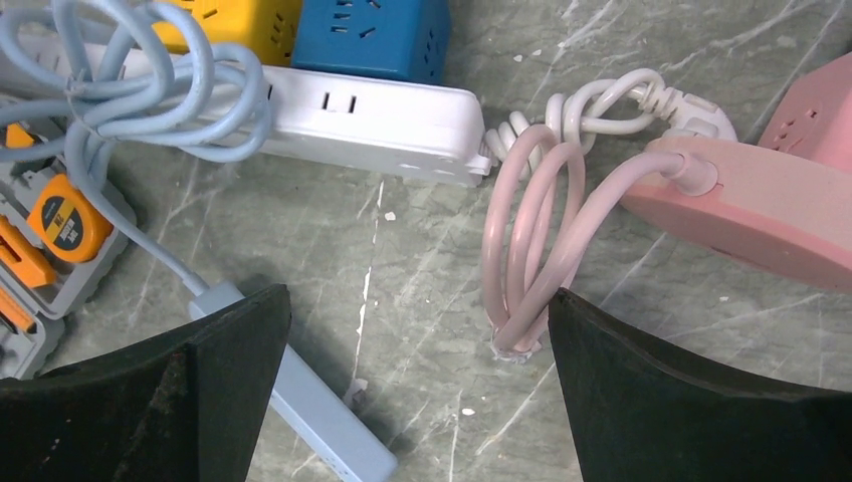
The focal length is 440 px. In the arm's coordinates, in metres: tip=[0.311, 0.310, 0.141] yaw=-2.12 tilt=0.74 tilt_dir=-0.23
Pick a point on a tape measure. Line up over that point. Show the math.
Tape measure: pixel (66, 221)
Where the gripper would land: (482, 234)
Offset right in the image ≈ -0.297 m
Offset up in the image ≈ 0.002 m
Image right, in the arm's axes = (cos(yaw), sin(yaw)) = (cos(-2.12), sin(-2.12)) = (-0.522, -0.853)
Image up, in the arm's axes = (-sin(yaw), cos(yaw)) = (0.853, -0.522)
Move = offset right · image right + offset up · image up = -0.297 · (-0.522, -0.853) + 0.002 · (0.853, -0.522) = (0.157, 0.252) m
New position = tip + move = (0.311, 0.310) + (0.157, 0.252) = (0.468, 0.562) m
Distance to move = √(0.157² + 0.252²) = 0.297 m
Already lined up (within 0.02 m)? 0.297 ≥ 0.02, so no
